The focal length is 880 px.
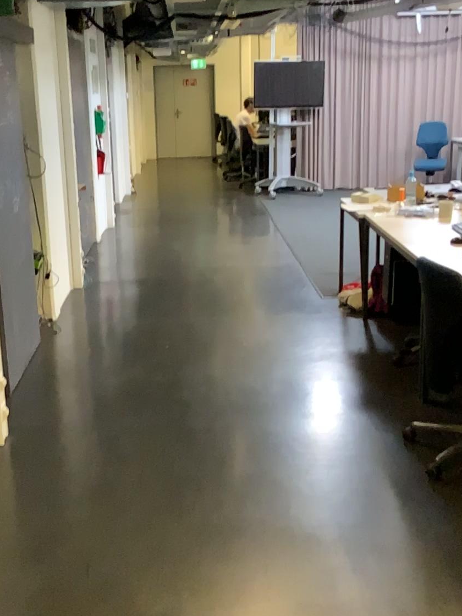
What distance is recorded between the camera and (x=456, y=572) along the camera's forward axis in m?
2.97

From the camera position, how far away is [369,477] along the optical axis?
367 cm

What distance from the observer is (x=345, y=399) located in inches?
180

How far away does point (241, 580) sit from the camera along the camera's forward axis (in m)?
2.92

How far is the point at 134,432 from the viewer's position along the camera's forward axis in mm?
4220

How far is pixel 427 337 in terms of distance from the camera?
3722 mm

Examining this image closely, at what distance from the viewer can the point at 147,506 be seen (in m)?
3.46
